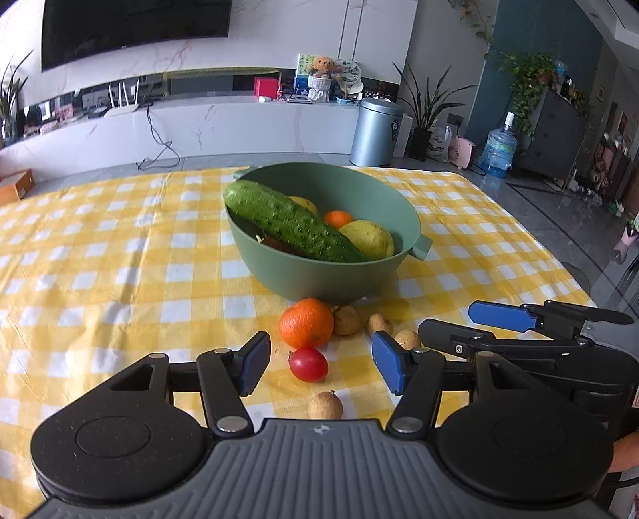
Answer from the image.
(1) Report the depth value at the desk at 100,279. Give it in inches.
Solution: 10.5 inches
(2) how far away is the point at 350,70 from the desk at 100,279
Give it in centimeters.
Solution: 188.0 centimeters
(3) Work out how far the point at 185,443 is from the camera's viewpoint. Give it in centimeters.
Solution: 5.0 centimeters
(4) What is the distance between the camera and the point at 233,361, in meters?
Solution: 0.099 meters
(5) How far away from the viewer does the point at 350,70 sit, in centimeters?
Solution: 158.7 centimeters
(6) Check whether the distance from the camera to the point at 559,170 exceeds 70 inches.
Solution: yes
